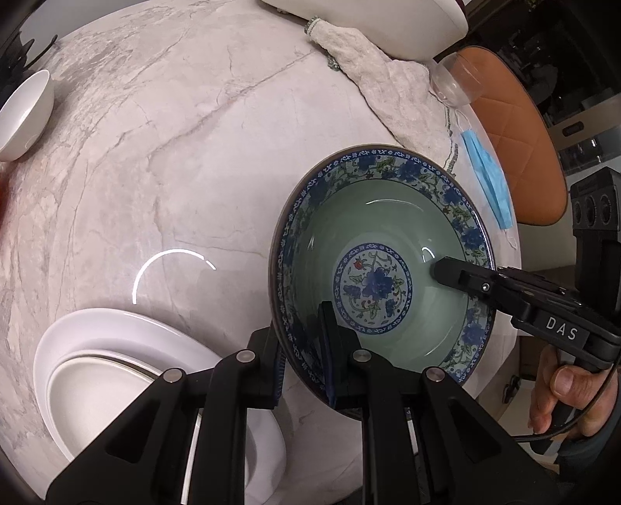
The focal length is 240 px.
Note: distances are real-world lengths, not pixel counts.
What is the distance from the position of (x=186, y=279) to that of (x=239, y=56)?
9.45 inches

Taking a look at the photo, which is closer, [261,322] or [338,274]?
[338,274]

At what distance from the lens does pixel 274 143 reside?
0.19 m

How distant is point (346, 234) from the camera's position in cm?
14.1

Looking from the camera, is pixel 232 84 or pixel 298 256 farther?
pixel 232 84

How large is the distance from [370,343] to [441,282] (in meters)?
0.06

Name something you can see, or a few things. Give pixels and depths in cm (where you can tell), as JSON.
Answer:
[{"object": "blue flowered bowl", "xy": [382, 288], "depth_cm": 14.7}, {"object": "worktop", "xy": [155, 155], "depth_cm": 15.8}, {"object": "white plate", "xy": [78, 350]}]

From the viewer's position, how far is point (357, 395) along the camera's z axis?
0.06 meters

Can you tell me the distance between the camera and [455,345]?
5.13 inches

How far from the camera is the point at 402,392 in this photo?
0.06 m

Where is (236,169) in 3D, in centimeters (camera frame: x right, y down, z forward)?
(-5.3, -6.2, 17.7)

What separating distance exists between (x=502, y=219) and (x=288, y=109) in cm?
34.4

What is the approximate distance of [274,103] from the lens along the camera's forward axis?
0.20 m

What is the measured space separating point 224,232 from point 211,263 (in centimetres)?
2.5

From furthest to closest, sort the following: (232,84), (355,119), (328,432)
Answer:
(355,119) > (232,84) > (328,432)

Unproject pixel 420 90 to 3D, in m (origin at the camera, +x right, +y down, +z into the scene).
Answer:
(0.164, -0.221, 0.253)

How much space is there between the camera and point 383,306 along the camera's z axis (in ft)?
0.48

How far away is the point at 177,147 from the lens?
16.5cm
